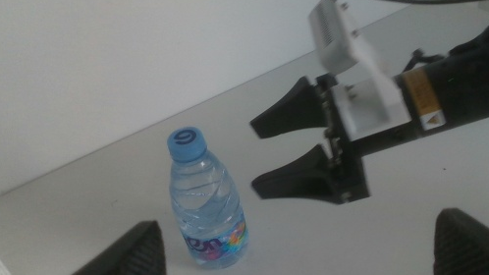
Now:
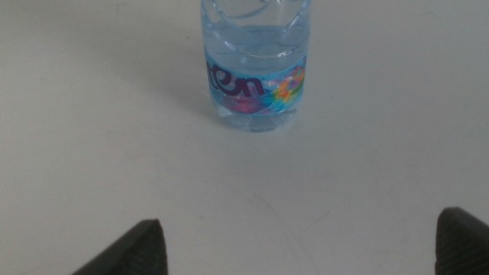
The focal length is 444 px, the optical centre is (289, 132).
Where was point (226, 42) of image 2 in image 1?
[191, 224]
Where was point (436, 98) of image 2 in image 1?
[335, 208]
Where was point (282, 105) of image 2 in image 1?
[236, 247]
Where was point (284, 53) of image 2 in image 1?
[227, 219]
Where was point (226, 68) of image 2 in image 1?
[195, 237]
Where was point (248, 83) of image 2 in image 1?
[211, 242]
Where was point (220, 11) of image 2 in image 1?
[183, 209]
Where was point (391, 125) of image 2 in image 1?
[310, 236]
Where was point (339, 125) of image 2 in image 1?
[277, 247]
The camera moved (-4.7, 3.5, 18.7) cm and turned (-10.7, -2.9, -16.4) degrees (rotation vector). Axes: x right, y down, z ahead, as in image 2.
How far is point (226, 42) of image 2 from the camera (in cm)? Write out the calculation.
In image 1: (191, 224)
Lens distortion: small
With the camera's turn undone = (191, 224) rotated by (10.7, 2.9, 16.4) degrees = (206, 113)
Shift in y = 113 - 42 = 71 px
Pixels from centre = 113 - 132 = -19 px
Depth = (focal length * move down - pixels from centre * move ahead) / shift = (444 * 3.5 - (-19) * 18.7) / 71 = (1554 - (-355.3)) / 71 = 1909.3 / 71 = 26.9 cm
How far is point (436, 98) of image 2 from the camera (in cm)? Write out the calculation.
In image 1: (335, 208)
Lens distortion: small
With the camera's turn undone = (335, 208) rotated by (10.7, 2.9, 16.4) degrees = (345, 139)
Shift in x = 345 - 436 = -91 px
Pixels from centre = 345 - 289 = 56 px
Depth = (focal length * move right - pixels from centre * move ahead) / shift = (444 * (-4.7) - 56 * 18.7) / (-91) = (-2086.8 - 1047.2) / (-91) = -3134 / (-91) = 34.4 cm
